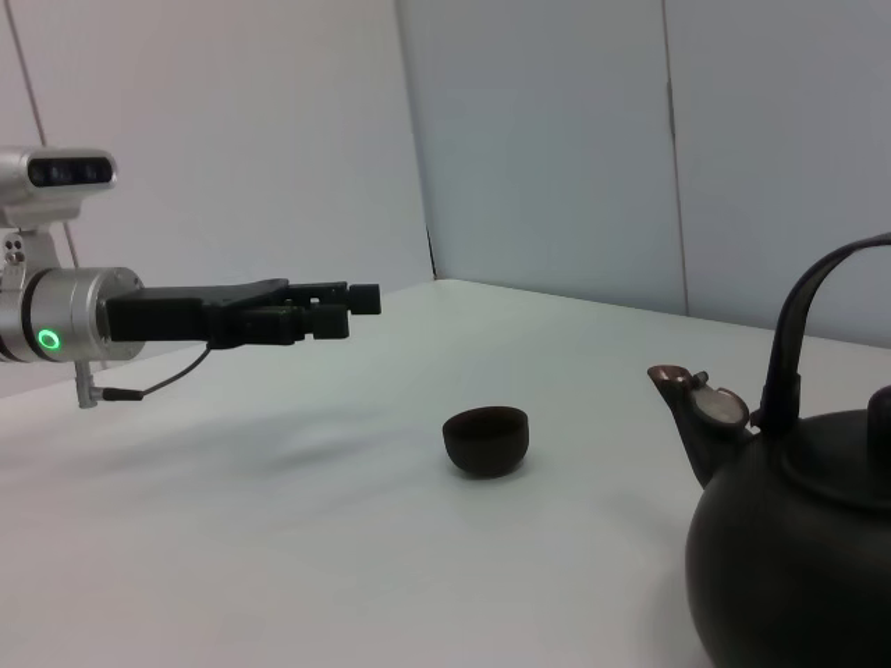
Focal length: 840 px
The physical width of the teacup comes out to 4.9 centimetres.
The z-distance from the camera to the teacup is 48.3 centimetres.
